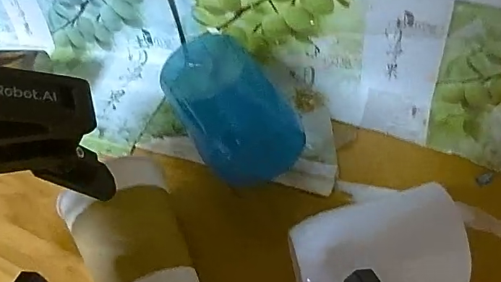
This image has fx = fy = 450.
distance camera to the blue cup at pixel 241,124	27.6 centimetres
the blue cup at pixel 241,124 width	6.3 centimetres
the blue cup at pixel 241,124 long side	11.3 centimetres
